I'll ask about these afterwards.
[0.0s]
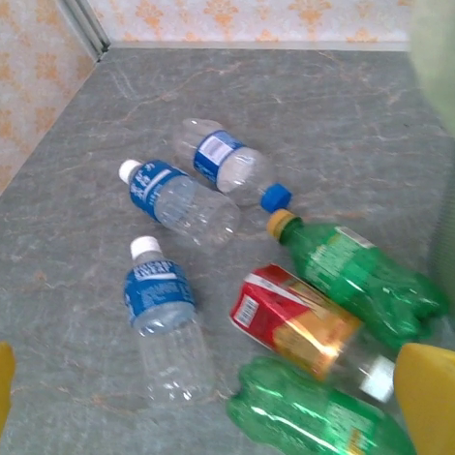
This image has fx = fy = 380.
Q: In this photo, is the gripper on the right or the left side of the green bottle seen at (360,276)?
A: left
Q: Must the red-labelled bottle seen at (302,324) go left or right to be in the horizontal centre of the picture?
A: left
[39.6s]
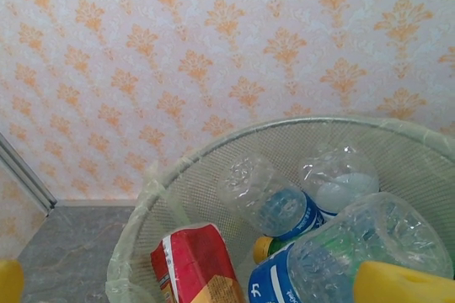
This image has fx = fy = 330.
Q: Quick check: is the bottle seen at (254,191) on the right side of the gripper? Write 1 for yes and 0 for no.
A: 1
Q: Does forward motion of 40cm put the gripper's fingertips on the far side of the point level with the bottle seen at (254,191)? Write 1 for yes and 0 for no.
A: 1
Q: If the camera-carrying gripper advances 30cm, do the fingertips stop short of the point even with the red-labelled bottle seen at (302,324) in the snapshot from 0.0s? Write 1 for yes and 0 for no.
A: 0
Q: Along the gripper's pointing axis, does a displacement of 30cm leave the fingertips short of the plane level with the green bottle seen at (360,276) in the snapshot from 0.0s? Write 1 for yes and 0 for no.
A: 0
